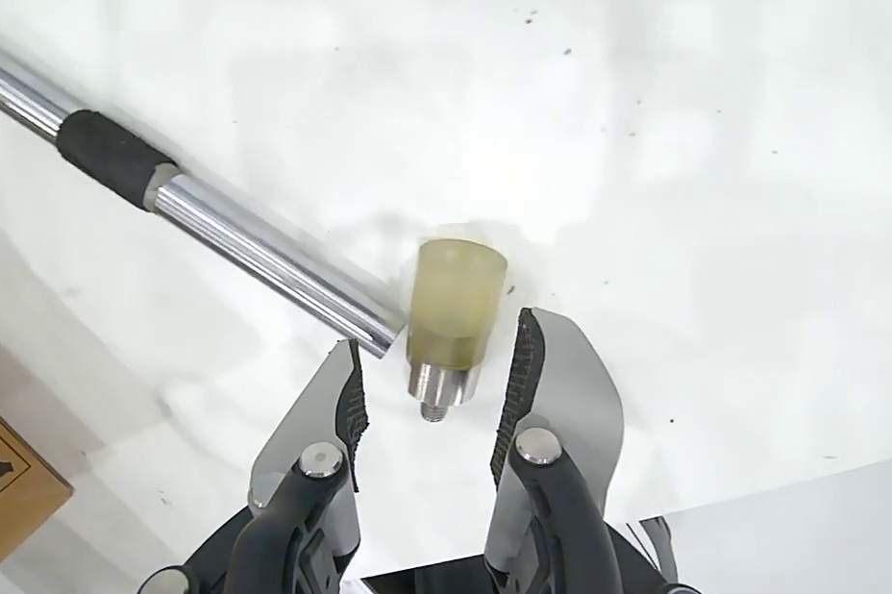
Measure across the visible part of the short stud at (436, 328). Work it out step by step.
Actual span ≈ 2.4 cm
Edges: (407, 324), (490, 337)
Span in pixels = √((490 - 407)² + (337 - 324)²) = 84 px
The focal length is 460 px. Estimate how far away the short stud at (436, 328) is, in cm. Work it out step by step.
Distance = focal length × actual span / span in pixels = 460 × 2.4 / 84 = 13.1 cm
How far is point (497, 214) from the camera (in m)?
0.132
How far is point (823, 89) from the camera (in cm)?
9.7
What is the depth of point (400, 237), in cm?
14.3
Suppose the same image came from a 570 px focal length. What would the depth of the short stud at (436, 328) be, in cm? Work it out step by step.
Distance = focal length × actual span / span in pixels = 570 × 2.4 / 84 = 16.3 cm
